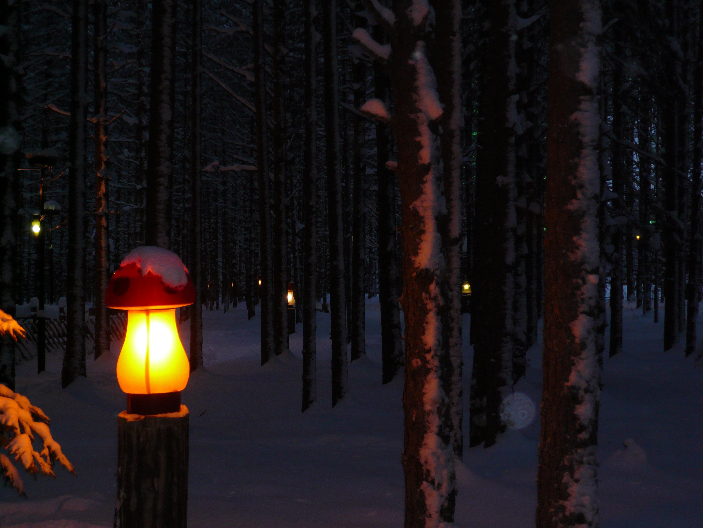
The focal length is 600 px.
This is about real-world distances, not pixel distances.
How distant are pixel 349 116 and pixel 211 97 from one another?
11.6m

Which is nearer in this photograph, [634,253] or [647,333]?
[647,333]

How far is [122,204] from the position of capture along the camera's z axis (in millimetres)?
32500

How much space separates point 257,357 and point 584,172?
14457 mm

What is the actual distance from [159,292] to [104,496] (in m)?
3.40

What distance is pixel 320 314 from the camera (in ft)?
113

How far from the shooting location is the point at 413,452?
4098 mm

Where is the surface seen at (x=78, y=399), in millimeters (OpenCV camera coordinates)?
(-4979, 2466, 10898)

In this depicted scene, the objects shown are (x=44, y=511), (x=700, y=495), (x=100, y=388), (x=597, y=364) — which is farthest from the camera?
(x=100, y=388)

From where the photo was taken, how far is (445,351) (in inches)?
163

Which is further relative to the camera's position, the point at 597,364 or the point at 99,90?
the point at 99,90

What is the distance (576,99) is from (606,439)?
631cm

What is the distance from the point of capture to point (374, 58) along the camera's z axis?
15.0ft

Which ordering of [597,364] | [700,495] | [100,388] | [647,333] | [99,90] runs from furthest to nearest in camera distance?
[647,333]
[99,90]
[100,388]
[700,495]
[597,364]

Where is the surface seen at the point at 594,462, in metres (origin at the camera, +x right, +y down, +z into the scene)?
(1.59, 1.30, 3.93)

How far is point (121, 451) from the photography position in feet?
9.03

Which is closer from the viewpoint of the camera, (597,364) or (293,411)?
(597,364)

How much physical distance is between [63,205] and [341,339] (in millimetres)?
34343

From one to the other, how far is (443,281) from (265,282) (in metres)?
11.4

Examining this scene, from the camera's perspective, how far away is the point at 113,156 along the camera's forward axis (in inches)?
814

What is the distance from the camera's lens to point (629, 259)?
2666cm

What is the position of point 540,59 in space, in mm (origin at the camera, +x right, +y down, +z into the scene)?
(6584, -7110, 20781)

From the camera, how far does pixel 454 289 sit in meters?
6.61
